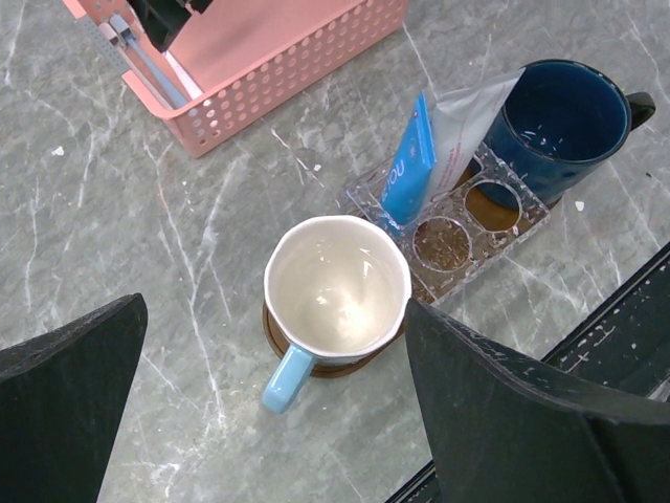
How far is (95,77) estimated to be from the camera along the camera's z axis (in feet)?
1.505

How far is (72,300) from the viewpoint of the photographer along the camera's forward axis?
0.379m

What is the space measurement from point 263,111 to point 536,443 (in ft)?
1.376

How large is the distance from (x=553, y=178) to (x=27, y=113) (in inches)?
19.47

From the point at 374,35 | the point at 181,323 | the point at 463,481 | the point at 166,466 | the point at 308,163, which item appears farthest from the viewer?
the point at 374,35

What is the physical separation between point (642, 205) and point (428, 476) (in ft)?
1.024

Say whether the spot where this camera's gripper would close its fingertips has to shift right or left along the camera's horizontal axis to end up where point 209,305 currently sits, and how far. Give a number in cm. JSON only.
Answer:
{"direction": "left", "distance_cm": 8.9}

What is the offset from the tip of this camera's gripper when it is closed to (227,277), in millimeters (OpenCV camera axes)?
(-75, 4, 246)

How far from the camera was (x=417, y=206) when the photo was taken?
292 millimetres

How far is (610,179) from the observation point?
448mm

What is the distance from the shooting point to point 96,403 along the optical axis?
4.25 inches

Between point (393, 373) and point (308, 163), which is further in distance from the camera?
point (308, 163)

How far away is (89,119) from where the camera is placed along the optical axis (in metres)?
0.441

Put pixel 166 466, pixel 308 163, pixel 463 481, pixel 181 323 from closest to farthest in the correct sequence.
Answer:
pixel 463 481 < pixel 166 466 < pixel 181 323 < pixel 308 163

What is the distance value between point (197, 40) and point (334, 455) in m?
0.432

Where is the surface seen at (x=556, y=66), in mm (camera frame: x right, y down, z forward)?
(163, -137, 350)

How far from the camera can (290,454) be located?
351 mm

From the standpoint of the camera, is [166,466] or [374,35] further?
[374,35]

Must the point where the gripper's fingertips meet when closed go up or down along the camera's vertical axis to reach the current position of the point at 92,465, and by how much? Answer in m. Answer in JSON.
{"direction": "down", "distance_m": 0.035}

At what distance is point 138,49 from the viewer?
46.2cm

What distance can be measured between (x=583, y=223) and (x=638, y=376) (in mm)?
136

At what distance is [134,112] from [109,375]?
40.2 centimetres

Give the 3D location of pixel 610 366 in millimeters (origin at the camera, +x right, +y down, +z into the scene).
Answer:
(223, 94, 388)

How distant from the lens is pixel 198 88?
448 millimetres

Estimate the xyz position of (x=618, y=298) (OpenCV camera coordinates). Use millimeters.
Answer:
(241, 40, 409)

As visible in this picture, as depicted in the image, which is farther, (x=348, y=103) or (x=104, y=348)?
(x=348, y=103)

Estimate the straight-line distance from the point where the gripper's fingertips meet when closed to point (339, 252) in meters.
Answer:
0.147
